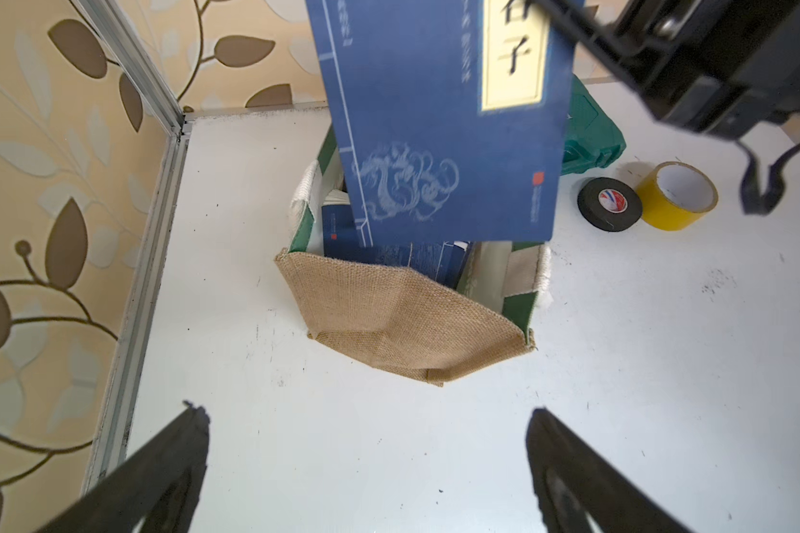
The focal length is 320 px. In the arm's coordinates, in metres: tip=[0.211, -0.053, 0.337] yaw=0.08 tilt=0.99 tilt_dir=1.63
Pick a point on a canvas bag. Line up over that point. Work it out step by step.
Canvas bag: pixel (402, 324)
Going straight down, the gripper lands at: (362, 438)
Offset right in the image ≈ 0.036 m
Offset up in the image ≈ 0.080 m
Image right, in the arm's axes = (cos(yaw), sin(yaw)) = (cos(0.08), sin(0.08)) = (0.997, 0.080)
Image up, in the arm's axes = (-sin(yaw), cos(yaw)) = (-0.080, 0.997)
Move = offset right × image right + offset up × image up = 0.036 × (0.997, 0.080) + 0.080 × (-0.080, 0.997) = (0.029, 0.083) m
New position = tip + move = (0.211, -0.053) + (0.029, 0.083) = (0.240, 0.030) m
Length of the move = √(0.029² + 0.083²) = 0.088 m
Lined up to begin with (within 0.02 m)? 0.088 ≥ 0.02, so no
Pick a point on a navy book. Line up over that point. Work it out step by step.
Navy book: pixel (437, 260)
Going straight down, the gripper lands at: (362, 438)
Offset right in the image ≈ 0.073 m
Offset up in the image ≈ 0.140 m
Image right, in the arm's axes = (cos(yaw), sin(yaw)) = (cos(0.08), sin(0.08)) = (0.997, 0.080)
Image up, in the arm's axes = (-sin(yaw), cos(yaw)) = (-0.080, 0.997)
Move = offset right × image right + offset up × image up = 0.073 × (0.997, 0.080) + 0.140 × (-0.080, 0.997) = (0.062, 0.145) m
New position = tip + move = (0.211, -0.053) + (0.062, 0.145) = (0.273, 0.092) m
Length of the move = √(0.062² + 0.145²) = 0.158 m
Lined up to begin with (within 0.02 m)? 0.158 ≥ 0.02, so no
